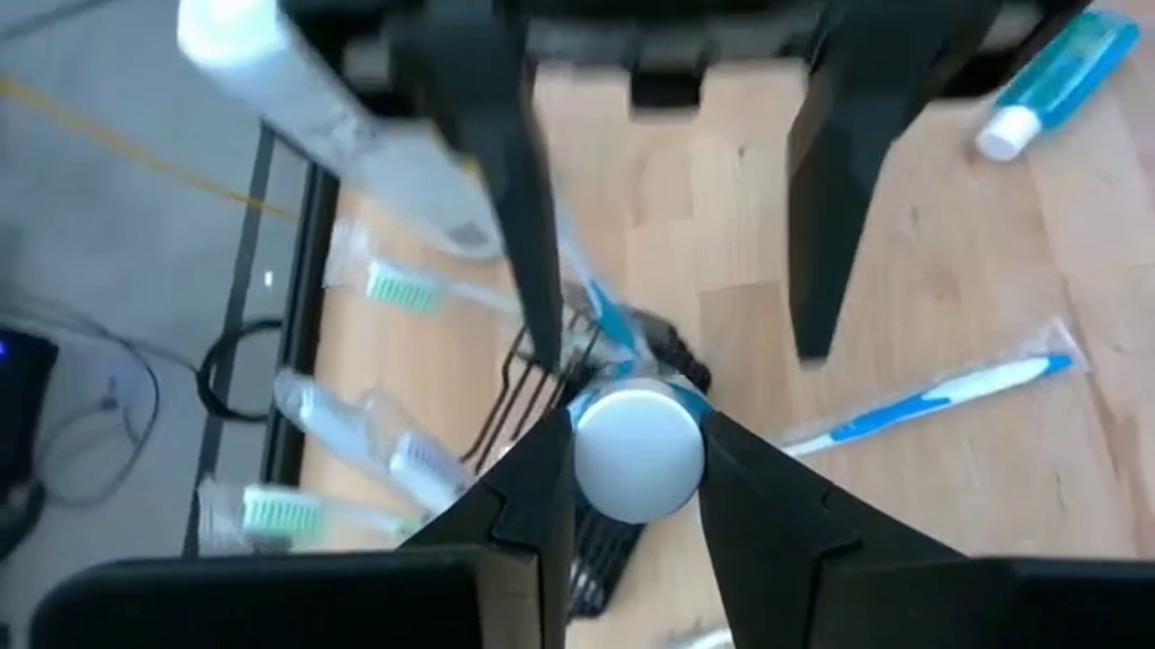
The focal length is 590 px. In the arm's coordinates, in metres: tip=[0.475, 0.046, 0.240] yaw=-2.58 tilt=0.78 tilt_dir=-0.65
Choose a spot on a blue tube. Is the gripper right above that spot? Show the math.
Blue tube: at (636, 447)
Where the gripper would land: (636, 432)
Gap right in the image: about 0.004 m
Gap up in the image: about -0.005 m
Image right, in the arm's axes = (cos(yaw), sin(yaw)) = (cos(-2.58), sin(-2.58)) = (-0.846, -0.533)
Image up, in the arm's axes = (-sin(yaw), cos(yaw)) = (0.533, -0.846)
Move = gap right * image right + gap up * image up = 0.004 * (-0.846, -0.533) + (-0.005) * (0.533, -0.846) = (-0.006, 0.002) m
Target = tip + move = (0.475, 0.046) + (-0.006, 0.002) = (0.469, 0.048) m
Distance to move = sqrt((-0.006)^2 + 0.002^2) = 0.006 m
Lined up (within 0.02 m)? 0.006 < 0.02, so yes
